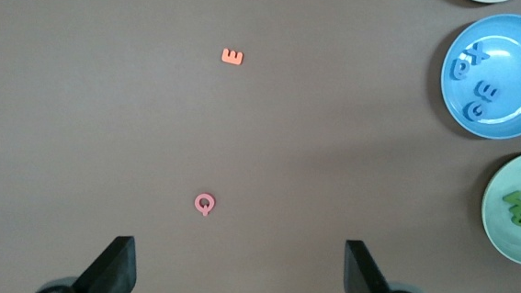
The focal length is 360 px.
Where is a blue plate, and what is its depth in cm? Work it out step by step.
Location: (497, 70)
Edges: (497, 15), (497, 138)
Apparent span = 138 − 15 = 123 px
Real span ≈ 19.7 cm
Depth = focal length × real span / apparent span = 360 × 19.7 / 123 = 57.7 cm
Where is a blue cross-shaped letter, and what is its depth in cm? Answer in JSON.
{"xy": [475, 51], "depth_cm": 57.6}
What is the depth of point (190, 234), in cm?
61.6
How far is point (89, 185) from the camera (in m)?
0.608
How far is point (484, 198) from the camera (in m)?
0.587
